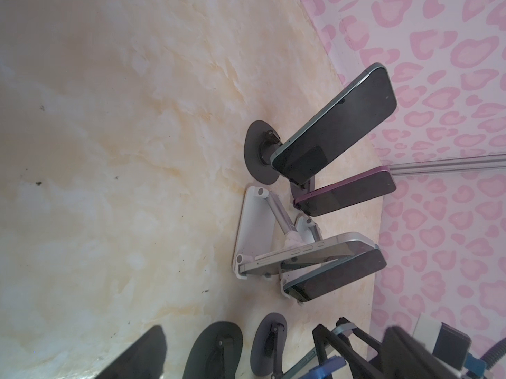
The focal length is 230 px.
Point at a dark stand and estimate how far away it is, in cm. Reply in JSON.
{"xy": [209, 373], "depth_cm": 26.5}
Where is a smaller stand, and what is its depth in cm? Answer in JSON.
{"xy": [269, 340], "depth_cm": 34.6}
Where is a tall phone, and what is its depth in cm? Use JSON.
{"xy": [364, 104], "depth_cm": 24.7}
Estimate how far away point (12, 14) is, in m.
0.15
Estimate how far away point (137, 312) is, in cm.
20.7
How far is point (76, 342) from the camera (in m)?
0.17
